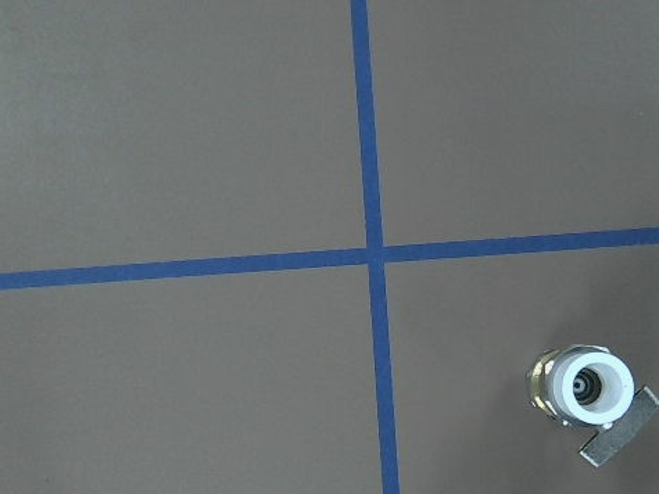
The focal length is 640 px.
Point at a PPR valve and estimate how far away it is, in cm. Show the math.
Location: (587, 401)
Endpoints: (559, 423), (623, 361)
Apparent size = sqrt((623 - 559)^2 + (423 - 361)^2) = 89 px
Real size: about 4.2 cm
Depth = focal length * real size / apparent size = 640 * 4.2 / 89 = 30.2 cm
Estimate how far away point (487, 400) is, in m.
0.390
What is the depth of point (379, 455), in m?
0.390
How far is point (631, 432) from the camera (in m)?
0.336
